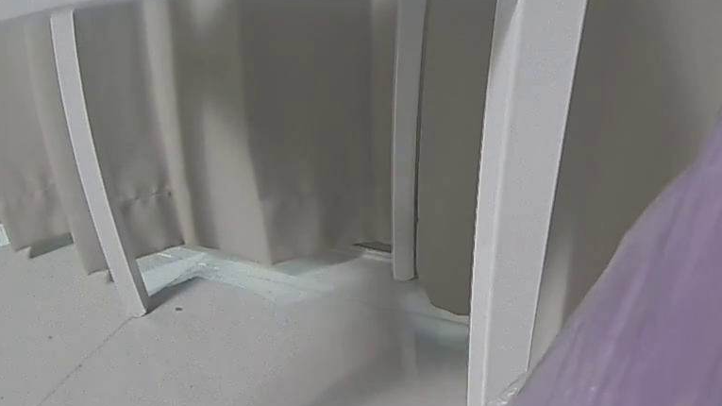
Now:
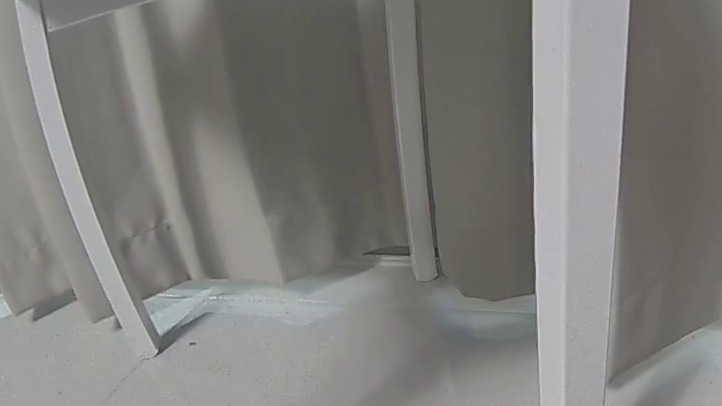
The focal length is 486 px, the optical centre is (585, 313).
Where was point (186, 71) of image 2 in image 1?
[202, 54]
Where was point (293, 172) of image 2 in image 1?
[292, 165]
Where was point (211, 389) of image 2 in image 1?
[192, 356]
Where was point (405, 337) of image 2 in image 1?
[374, 335]
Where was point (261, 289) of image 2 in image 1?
[250, 264]
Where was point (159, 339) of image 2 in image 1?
[148, 299]
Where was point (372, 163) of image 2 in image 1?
[367, 165]
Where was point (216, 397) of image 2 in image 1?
[196, 365]
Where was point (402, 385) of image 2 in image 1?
[364, 382]
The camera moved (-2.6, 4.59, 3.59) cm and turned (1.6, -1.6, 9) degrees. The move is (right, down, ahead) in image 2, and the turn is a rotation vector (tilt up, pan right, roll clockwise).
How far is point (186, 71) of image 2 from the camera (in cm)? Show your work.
Same point in image 1: (202, 54)
Lens distortion: too large to triangulate
Depth ~ 35.2 cm
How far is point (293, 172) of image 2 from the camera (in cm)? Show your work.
Same point in image 1: (292, 165)
Lens distortion: too large to triangulate
Depth ~ 42.9 cm
